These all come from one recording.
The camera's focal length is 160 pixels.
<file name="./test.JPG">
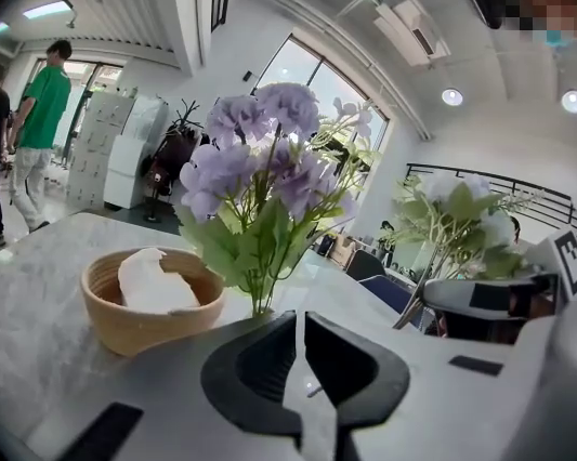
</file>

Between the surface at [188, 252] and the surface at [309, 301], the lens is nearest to the surface at [188, 252].
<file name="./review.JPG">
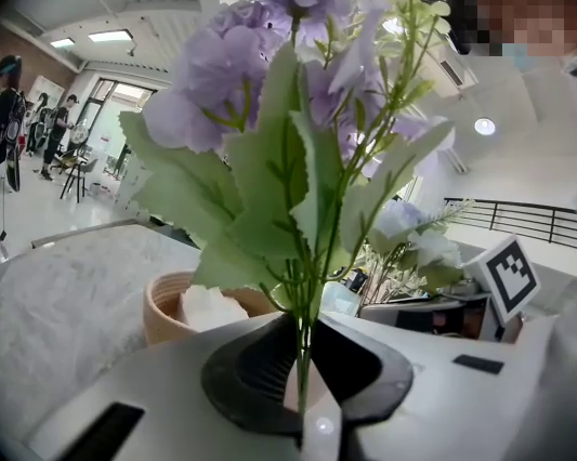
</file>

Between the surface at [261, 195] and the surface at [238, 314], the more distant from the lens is the surface at [238, 314].
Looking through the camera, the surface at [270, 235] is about 3.2 in away.
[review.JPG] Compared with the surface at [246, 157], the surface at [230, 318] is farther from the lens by 5.3 in.
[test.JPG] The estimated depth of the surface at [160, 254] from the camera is 9.1 in.
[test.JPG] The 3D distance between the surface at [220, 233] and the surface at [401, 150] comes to 223.1 in.
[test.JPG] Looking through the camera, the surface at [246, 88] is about 93.8 in away.
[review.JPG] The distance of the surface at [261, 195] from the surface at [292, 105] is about 1.7 in.
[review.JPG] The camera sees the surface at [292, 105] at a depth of 2.4 in.
